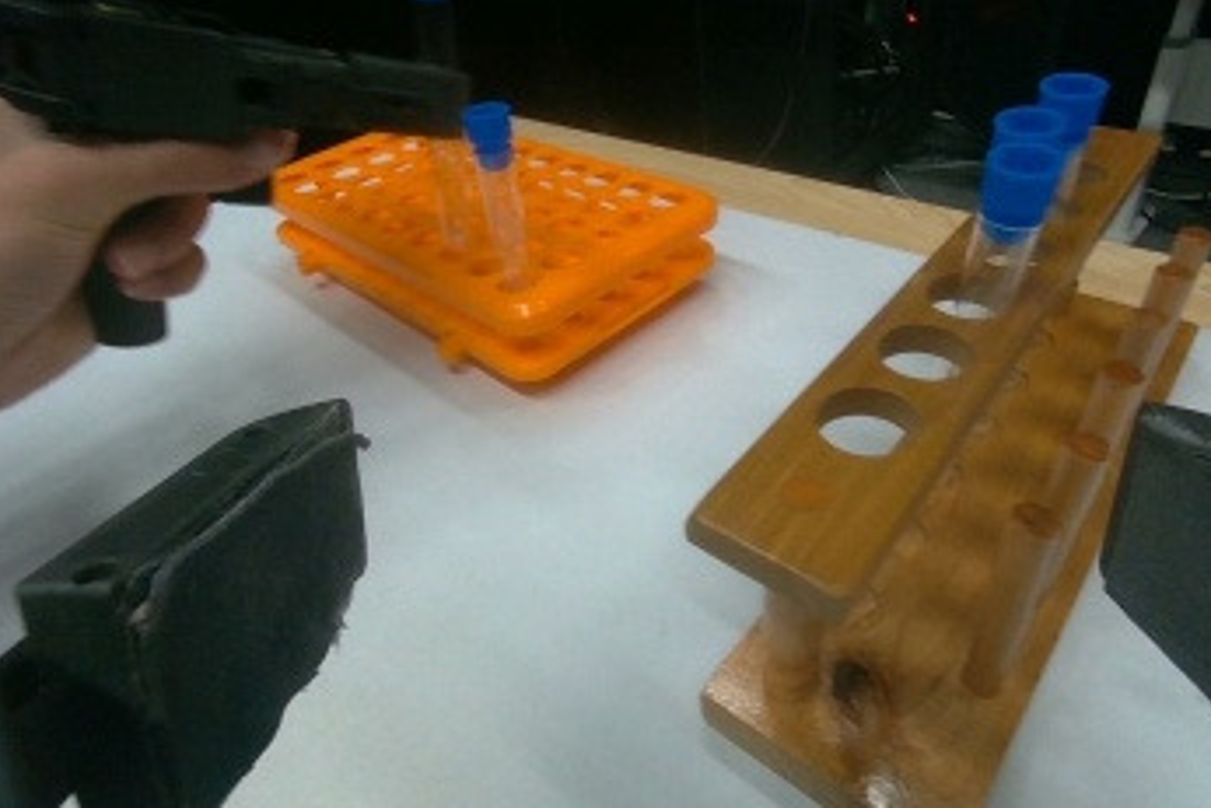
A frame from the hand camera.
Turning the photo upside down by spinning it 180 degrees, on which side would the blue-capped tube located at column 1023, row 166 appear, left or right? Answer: Left
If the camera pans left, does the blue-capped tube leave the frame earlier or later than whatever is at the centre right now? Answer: Earlier
